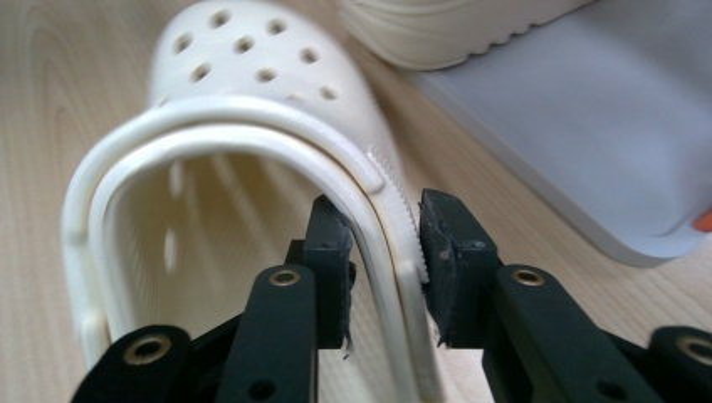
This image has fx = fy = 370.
(1) So how much further back is the spot at (86,96) than the spot at (220,314), then? Report lengths in cm.
Solution: 6.6cm behind.
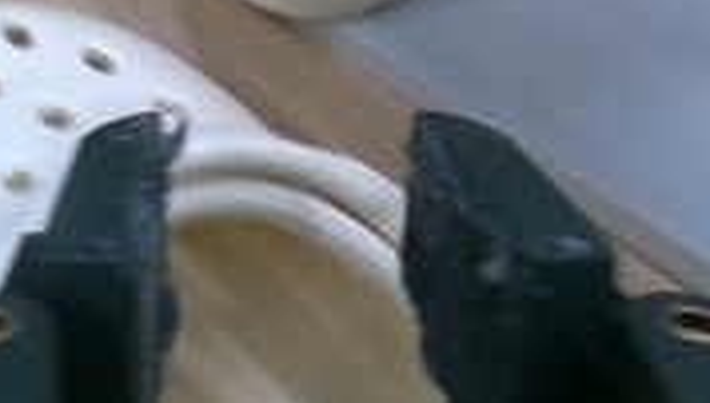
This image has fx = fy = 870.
(2) So how much further back is the spot at (237,277) than the spot at (476,401), then? Report lengths in cm.
Solution: 13.3cm behind.
